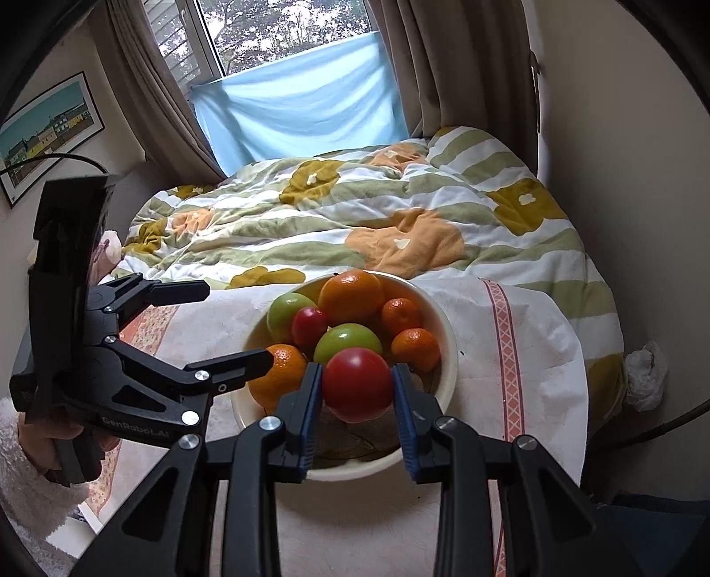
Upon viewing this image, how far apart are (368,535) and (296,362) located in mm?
151

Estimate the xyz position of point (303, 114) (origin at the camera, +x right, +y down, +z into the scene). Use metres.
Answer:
(-0.277, -0.994, 1.167)

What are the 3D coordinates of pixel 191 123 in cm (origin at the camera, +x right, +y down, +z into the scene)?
(-93.9, -102.6, 108.8)

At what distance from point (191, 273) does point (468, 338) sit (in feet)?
2.936

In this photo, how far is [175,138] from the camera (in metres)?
1.075

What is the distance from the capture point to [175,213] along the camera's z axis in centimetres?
105.7

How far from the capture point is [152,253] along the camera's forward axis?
36.24 inches

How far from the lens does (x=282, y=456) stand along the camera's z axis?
7.0cm

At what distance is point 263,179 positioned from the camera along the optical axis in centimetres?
104.6

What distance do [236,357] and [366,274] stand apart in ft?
0.471

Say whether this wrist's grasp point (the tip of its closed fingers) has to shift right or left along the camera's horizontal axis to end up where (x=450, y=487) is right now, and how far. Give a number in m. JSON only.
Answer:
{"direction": "right", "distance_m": 0.021}

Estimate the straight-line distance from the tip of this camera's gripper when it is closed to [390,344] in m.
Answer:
0.099

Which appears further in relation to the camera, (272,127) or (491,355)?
(272,127)

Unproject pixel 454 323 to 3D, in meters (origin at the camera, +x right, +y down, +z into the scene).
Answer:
(0.096, 0.020, 0.252)

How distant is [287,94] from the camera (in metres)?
1.082

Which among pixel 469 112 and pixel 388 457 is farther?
pixel 469 112

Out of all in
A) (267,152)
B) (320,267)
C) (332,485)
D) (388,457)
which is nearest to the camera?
(388,457)

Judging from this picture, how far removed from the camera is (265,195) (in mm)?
944

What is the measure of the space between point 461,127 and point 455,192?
0.407 metres

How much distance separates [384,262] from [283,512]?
51.0cm

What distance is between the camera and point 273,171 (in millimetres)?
1026

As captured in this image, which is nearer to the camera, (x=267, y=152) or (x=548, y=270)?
(x=548, y=270)

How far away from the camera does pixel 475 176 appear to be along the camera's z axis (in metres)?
0.746

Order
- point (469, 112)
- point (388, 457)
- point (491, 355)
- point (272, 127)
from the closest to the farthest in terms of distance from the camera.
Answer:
1. point (388, 457)
2. point (491, 355)
3. point (469, 112)
4. point (272, 127)

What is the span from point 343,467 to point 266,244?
2.354 feet

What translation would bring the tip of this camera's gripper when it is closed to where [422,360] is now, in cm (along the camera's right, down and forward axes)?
(5.0, 0.7, 7.1)

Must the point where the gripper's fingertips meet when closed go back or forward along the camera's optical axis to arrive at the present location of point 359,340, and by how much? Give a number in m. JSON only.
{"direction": "forward", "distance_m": 0.072}
